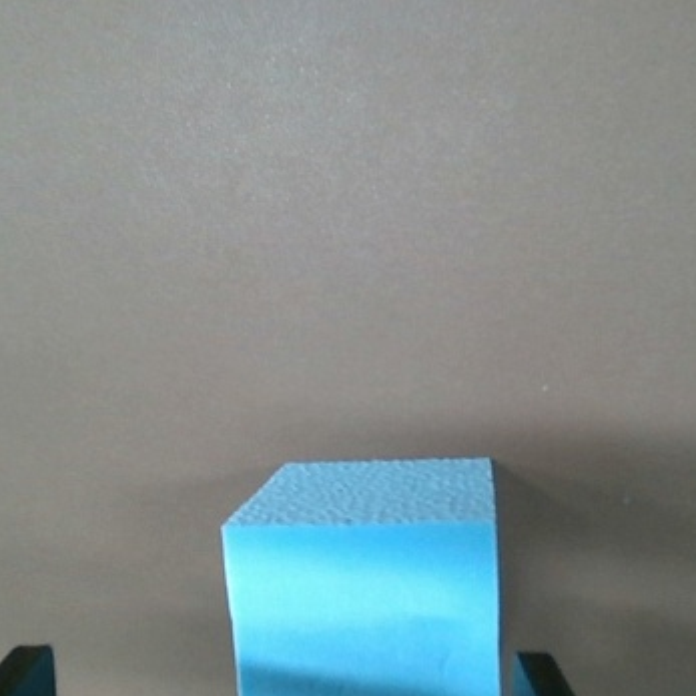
Prompt: how far from the sky-blue block are the gripper tips right now
Reply in plain English.
Response: 2.9 centimeters in a straight line.

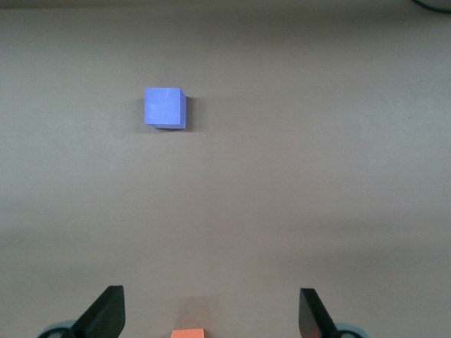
Prompt: how far from the blue block are the gripper tips right now
Reply in plain English.
Response: 39.4 centimeters in a straight line.

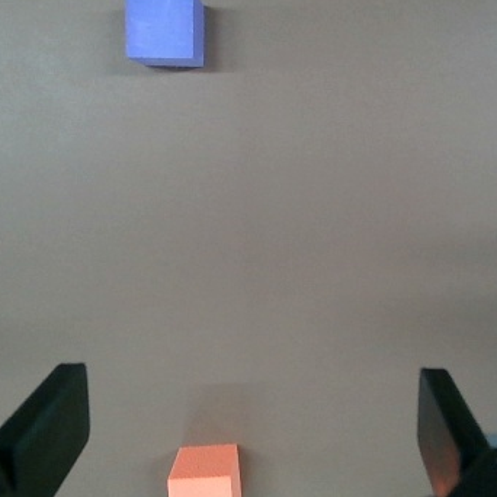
Prompt: how far from the orange block located at <202, 484> are the gripper tips right now
Reply in plain English.
Response: 43.5 centimeters in a straight line.

